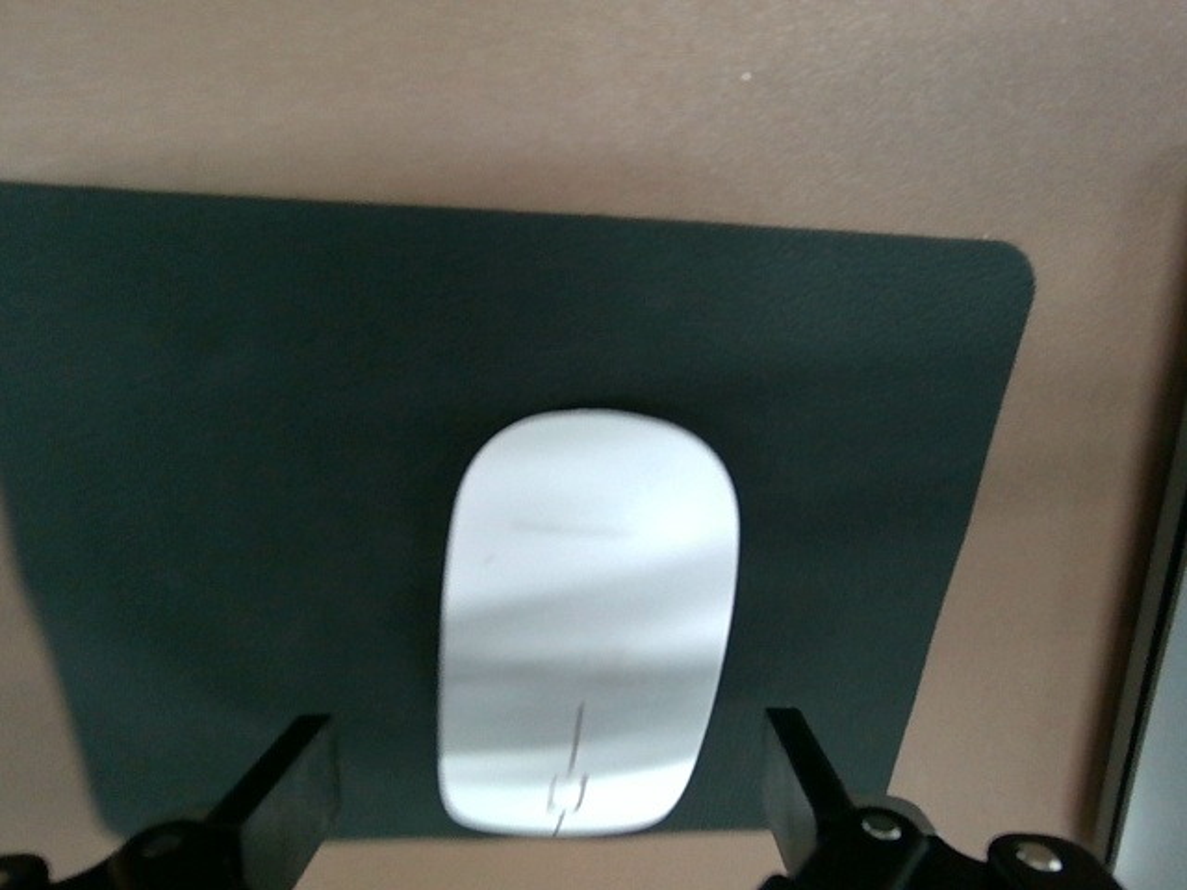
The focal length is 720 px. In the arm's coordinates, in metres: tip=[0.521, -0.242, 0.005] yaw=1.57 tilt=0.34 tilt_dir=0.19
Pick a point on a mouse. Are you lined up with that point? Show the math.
Mouse: pixel (588, 623)
Where the gripper would land: (554, 724)
Offset right in the picture ≈ 0.008 m
Offset up in the picture ≈ 0.032 m
Picture right, in the arm's axes = (cos(yaw), sin(yaw)) = (cos(1.57), sin(1.57)) = (0.001, 1.000)
Picture up, in the arm's axes = (-sin(yaw), cos(yaw)) = (-1.000, 0.001)
Move = offset right * picture right + offset up * picture up = 0.008 * (0.001, 1.000) + 0.032 * (-1.000, 0.001) = (-0.032, 0.008) m
New position = tip + move = (0.521, -0.242) + (-0.032, 0.008) = (0.489, -0.234) m
Distance to move = sqrt((-0.032)^2 + 0.008^2) = 0.033 m
Lined up (within 0.02 m)? 0.033 >= 0.02, so no
